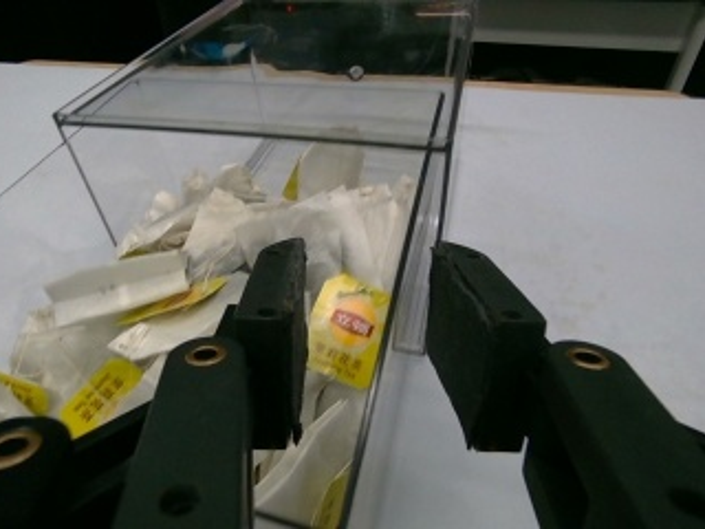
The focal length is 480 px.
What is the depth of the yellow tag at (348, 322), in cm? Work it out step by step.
Physical span ≈ 3.3 cm
Endpoints: (331, 376), (362, 282)
Span in pixels = √((362 − 331)² + (376 − 282)²) = 99 px
Distance from the camera = focal length × physical span ÷ span in pixels = 480 × 3.3 ÷ 99 = 16.0 cm
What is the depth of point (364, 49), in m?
0.319
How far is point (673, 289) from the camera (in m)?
0.247
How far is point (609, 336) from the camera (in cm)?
22.8
